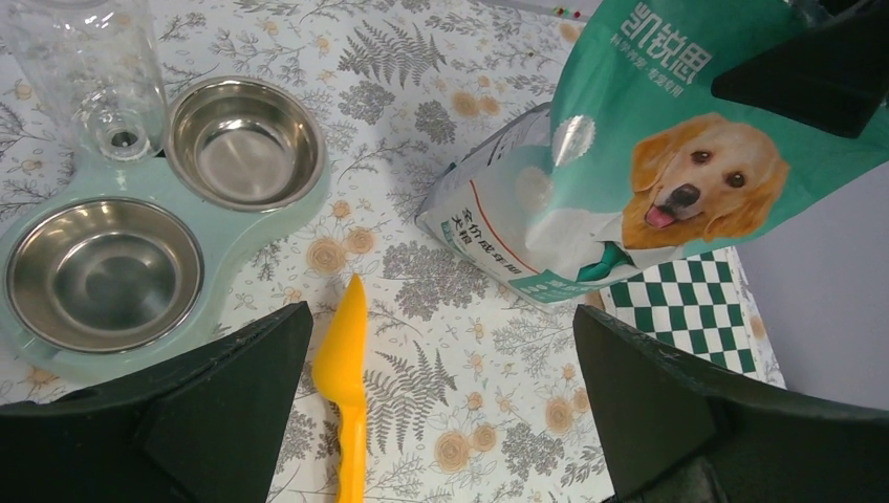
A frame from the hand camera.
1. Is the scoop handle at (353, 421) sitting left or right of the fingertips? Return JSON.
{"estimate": "left"}
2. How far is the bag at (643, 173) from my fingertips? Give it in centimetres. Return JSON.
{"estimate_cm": 26}
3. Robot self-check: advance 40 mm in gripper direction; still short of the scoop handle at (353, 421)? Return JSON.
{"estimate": true}
